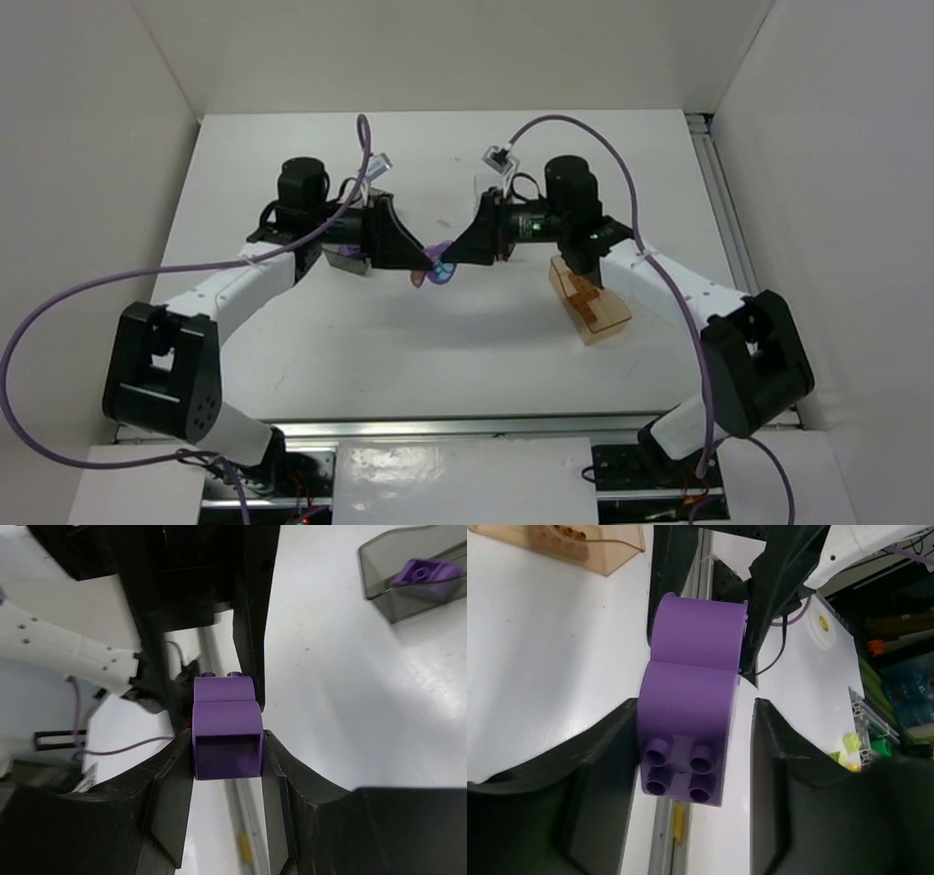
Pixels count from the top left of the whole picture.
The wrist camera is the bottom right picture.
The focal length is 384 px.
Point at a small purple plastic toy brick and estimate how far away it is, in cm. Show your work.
Location: (686, 694)
Endpoints: (673, 799), (700, 600)
Size in the image = √((700 - 673)² + (799 - 600)²) = 201 px
Real size ≈ 7.3 cm
Depth = focal length × real size / size in the image = 384 × 7.3 / 201 = 13.9 cm
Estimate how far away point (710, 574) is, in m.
0.62
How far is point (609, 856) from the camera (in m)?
0.11
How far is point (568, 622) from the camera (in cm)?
38.6
